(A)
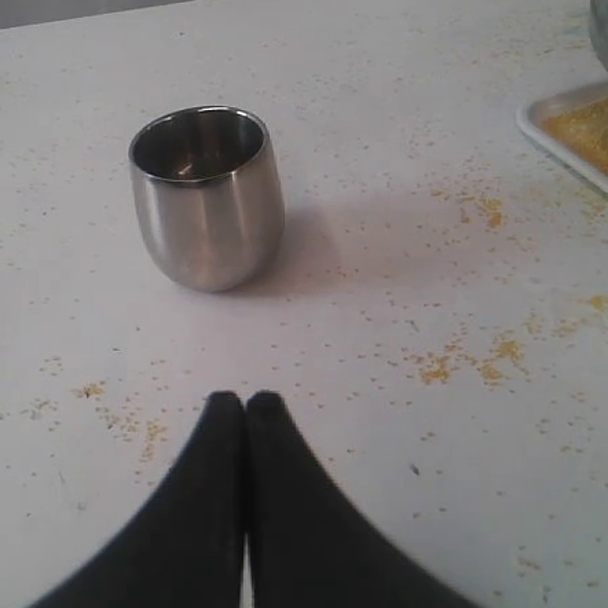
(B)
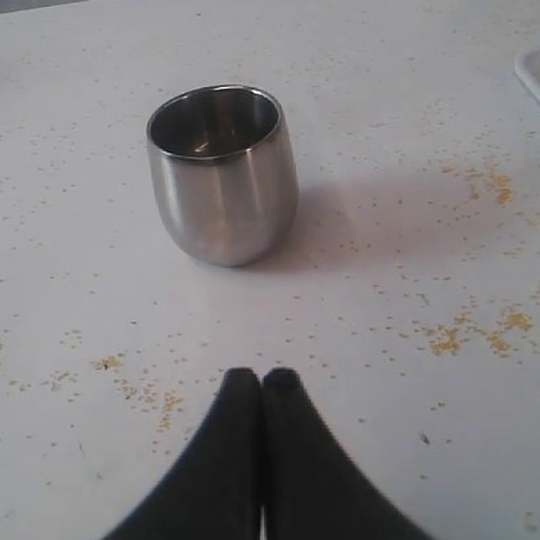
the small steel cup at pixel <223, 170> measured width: 7.1 centimeters
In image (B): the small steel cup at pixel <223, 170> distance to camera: 30.3 centimeters
